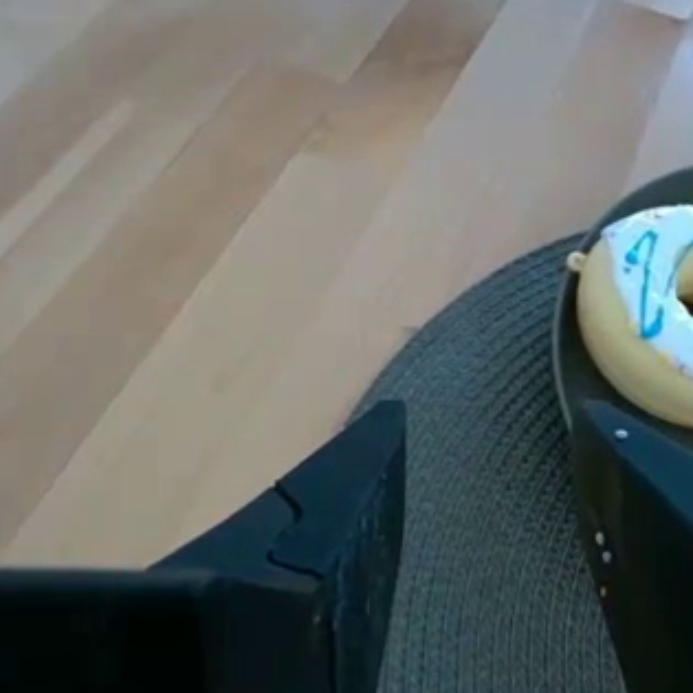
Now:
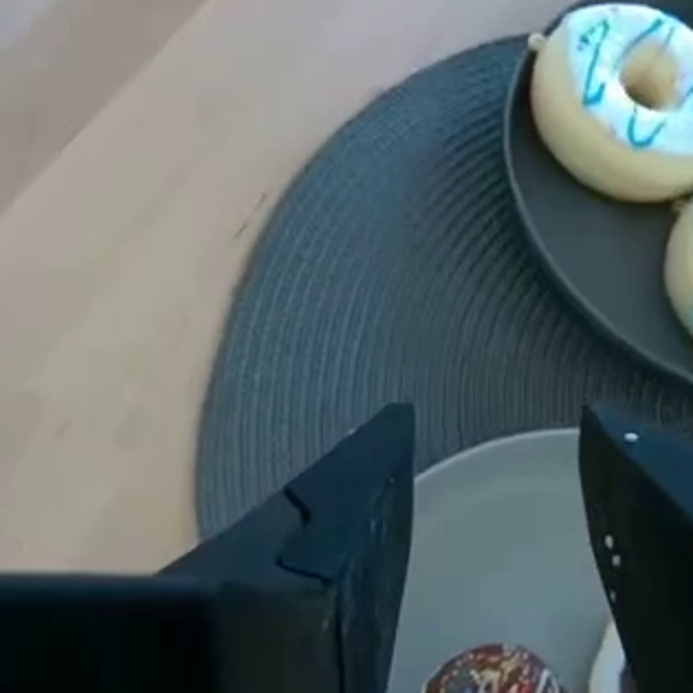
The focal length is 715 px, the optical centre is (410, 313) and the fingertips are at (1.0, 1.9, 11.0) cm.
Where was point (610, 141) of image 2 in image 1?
[680, 376]
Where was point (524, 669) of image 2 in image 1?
out of view
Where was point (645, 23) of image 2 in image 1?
out of view
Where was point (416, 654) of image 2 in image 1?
out of view
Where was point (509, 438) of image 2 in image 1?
out of view
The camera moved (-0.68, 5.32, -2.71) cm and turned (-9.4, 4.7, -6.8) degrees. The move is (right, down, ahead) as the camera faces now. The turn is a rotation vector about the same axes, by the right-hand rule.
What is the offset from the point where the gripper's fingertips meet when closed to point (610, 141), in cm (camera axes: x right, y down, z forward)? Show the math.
In image 1: (680, 376)
Lens distortion: small
Corrected for the turn = (680, 376) rotated by (9.4, -4.7, 6.8) degrees = (612, 286)
Shift in y = 286 - 141 = 145 px
Pixels from centre = 286 - 313 = -27 px
Depth = (focal length * move down - pixels from centre * move ahead) / shift = (715 * 5.32 - (-27) * (-2.71)) / 145 = (3803.8 - 73.17) / 145 = 3730.63 / 145 = 25.7 cm
Right of the camera = (x - centre x) * depth / focal length = (610 - 410) * 25.7 / 715 = 7.2 cm
Down from the camera = (y - centre y) * depth / focal length = (141 - 313) * 25.7 / 715 = -6.2 cm
Offset = (right, down, depth) - fingertips = (7.2, -6.2, 25.7) - (1.0, 1.9, 11.0) = (6.2, -8.1, 14.7) cm
If I closed now, would that point be between the fingertips? no
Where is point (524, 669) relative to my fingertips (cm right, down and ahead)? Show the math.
In image 1: out of view, so can't triangulate
Depth by eye: about 20.2 cm
Right of the camera = (x - centre x) * depth / focal length = (524 - 410) * 20.2 / 715 = 3.2 cm
Down from the camera = (y - centre y) * depth / focal length = (669 - 313) * 20.2 / 715 = 10.1 cm
Offset = (right, down, depth) - fingertips = (3.2, 10.1, 20.2) - (1.0, 1.9, 11.0) = (2.2, 8.2, 9.2) cm
If I closed now, would that point be between the fingertips? no
